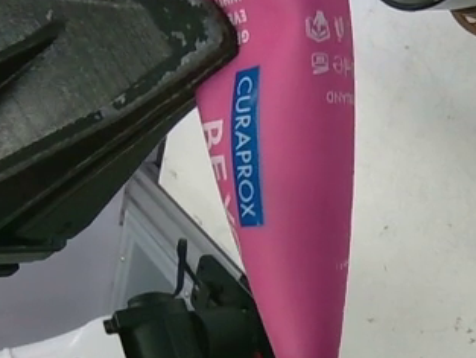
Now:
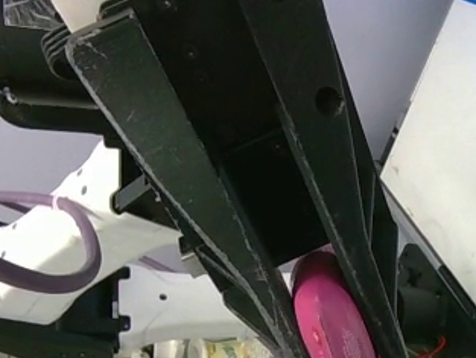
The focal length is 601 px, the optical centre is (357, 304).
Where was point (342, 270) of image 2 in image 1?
moved
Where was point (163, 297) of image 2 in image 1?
out of view
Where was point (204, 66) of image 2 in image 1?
out of view
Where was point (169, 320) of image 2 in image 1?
out of view
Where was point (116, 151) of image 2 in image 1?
out of view
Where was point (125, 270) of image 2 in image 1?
out of view
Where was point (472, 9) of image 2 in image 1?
out of view
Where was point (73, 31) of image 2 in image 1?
out of view
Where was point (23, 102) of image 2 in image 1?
out of view
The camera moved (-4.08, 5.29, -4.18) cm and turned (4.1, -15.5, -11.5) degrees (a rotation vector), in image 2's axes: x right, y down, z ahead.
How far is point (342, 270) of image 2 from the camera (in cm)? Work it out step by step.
Match in image 1: it moved, so can't triangulate
Depth ≈ 17.1 cm
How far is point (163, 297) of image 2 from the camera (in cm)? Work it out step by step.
Match in image 1: out of view, so can't triangulate
Depth ≈ 52.4 cm
